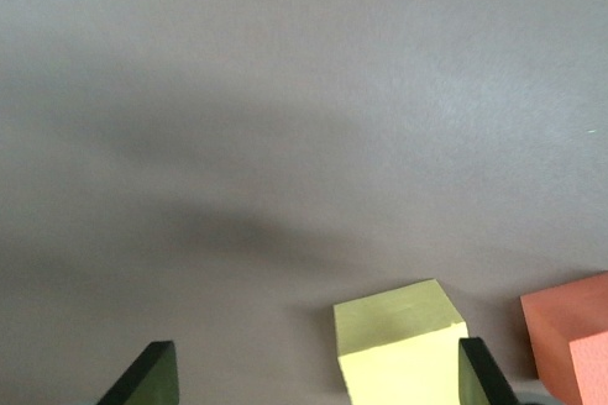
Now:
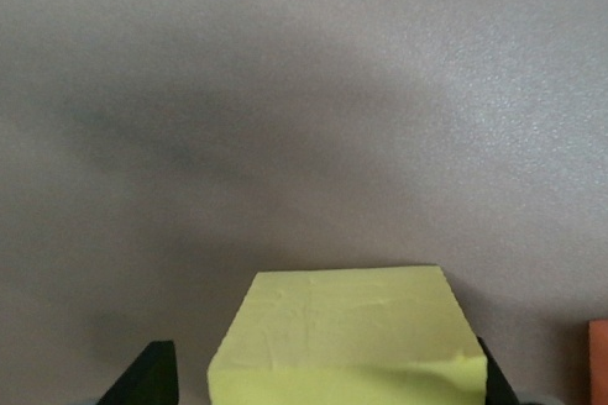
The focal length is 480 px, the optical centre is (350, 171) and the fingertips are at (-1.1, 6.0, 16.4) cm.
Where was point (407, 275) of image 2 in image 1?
[418, 288]
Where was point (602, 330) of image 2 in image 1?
[526, 301]
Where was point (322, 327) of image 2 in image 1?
[380, 326]
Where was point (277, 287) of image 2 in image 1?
[349, 311]
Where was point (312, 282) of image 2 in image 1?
[367, 304]
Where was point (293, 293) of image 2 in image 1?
[360, 312]
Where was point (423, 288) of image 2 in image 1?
[428, 292]
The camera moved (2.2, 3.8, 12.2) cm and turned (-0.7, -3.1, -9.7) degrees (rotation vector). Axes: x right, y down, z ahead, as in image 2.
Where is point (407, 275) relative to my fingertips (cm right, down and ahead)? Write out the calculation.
Same point in image 1: (418, 288)
Lens distortion: small
Without the rotation = (418, 288) rotated by (0.7, 3.1, 9.7) degrees = (424, 295)
Shift in y = 295 - 275 = 20 px
Pixels from centre = 295 - 171 = 124 px
Depth = (focal length · move down - pixels from centre · move ahead) / shift = (480 · 3.8 - 124 · 12.2) / 20 = (1824 - 1512.8) / 20 = 311.2 / 20 = 15.6 cm
Right of the camera = (x - centre x) · depth / focal length = (407 - 350) · 15.6 / 480 = 1.9 cm
Down from the camera = (y - centre y) · depth / focal length = (275 - 171) · 15.6 / 480 = 3.4 cm
From the fingertips = (right, down, depth) - fingertips = (1.9, 3.4, 15.6) - (-1.1, 6.0, 16.4) = (3.0, -2.6, -0.8) cm
Between the fingers? no
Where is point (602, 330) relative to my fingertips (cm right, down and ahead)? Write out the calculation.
Same point in image 1: (526, 301)
Lens distortion: small
Without the rotation = (526, 301) rotated by (0.7, 3.1, 9.7) degrees = (531, 328)
Shift in x = 531 - 602 = -71 px
Pixels from centre = 531 - 350 = 181 px
Depth = (focal length · move right - pixels from centre · move ahead) / shift = (480 · 2.2 - 181 · 12.2) / (-71) = (1056 - 2208.2) / (-71) = -1152.2 / (-71) = 16.2 cm
Right of the camera = (x - centre x) · depth / focal length = (602 - 350) · 16.2 / 480 = 8.5 cm
Down from the camera = (y - centre y) · depth / focal length = (330 - 171) · 16.2 / 480 = 5.4 cm
From the fingertips = (right, down, depth) - fingertips = (8.5, 5.4, 16.2) - (-1.1, 6.0, 16.4) = (9.6, -0.6, -0.2) cm
Between the fingers? no
